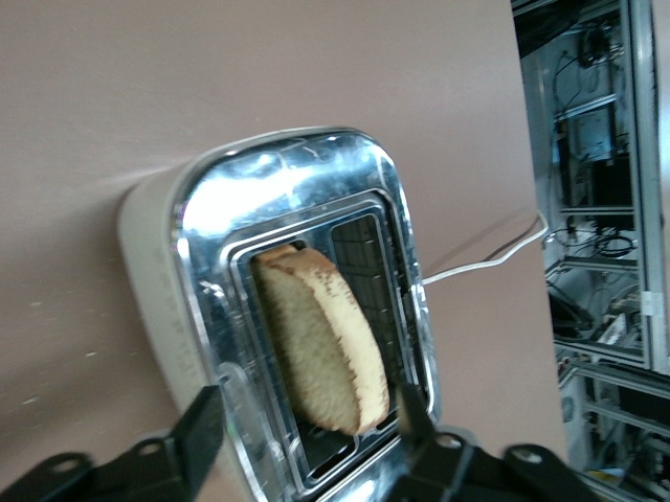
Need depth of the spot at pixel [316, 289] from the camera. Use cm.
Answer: That's 18.6 cm.
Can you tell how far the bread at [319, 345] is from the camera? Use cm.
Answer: Close to 19.7 cm.
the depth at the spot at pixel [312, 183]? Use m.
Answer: Approximately 0.219 m.
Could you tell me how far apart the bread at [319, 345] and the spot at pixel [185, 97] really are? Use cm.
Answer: Looks like 26.4 cm.
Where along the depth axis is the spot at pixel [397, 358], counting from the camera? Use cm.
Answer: I'd say 28.1 cm.
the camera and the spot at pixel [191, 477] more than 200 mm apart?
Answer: no
